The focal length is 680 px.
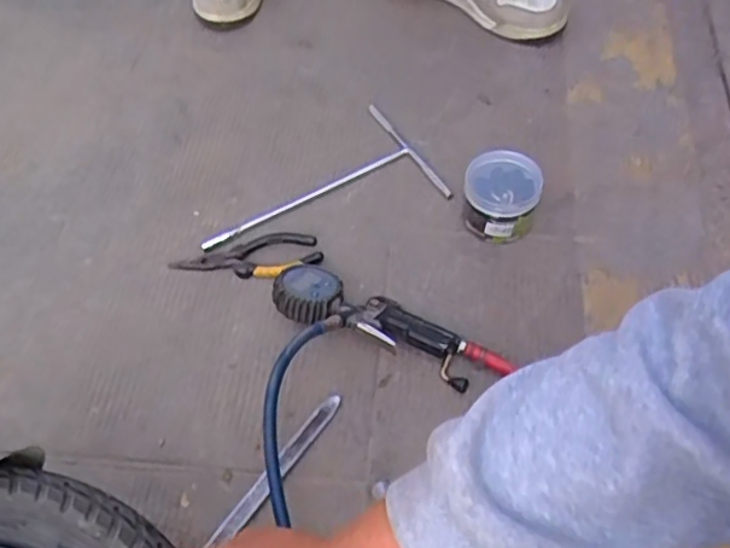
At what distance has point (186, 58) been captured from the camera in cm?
95.9

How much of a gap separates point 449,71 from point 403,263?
33.0 centimetres

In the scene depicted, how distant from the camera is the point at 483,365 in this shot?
2.229ft

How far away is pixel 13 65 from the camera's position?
967 millimetres

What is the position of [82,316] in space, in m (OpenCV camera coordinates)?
(-0.309, 0.047, 0.738)

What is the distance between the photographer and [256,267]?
0.753 m

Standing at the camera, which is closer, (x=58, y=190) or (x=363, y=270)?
(x=363, y=270)

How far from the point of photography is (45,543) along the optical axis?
0.422 meters

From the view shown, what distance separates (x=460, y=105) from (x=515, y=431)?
0.674 meters

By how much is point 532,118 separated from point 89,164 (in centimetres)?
58.4

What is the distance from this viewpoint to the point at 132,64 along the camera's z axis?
955 mm

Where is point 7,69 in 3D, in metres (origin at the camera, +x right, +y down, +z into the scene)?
(-0.509, -0.292, 0.963)

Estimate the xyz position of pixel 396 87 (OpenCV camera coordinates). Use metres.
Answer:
(0.043, -0.253, 0.915)

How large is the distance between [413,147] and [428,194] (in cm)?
7.6

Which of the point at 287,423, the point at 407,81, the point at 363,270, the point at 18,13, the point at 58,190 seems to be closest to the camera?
the point at 287,423

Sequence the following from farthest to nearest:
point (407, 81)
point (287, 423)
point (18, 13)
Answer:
1. point (18, 13)
2. point (407, 81)
3. point (287, 423)

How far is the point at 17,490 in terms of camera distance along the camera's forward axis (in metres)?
0.428

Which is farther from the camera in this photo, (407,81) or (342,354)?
(407,81)

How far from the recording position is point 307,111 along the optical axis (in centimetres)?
87.0

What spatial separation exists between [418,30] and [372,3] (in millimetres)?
90

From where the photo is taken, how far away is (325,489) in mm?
627

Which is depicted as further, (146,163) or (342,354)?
(146,163)

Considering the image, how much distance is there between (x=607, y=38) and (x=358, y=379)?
63.4 cm
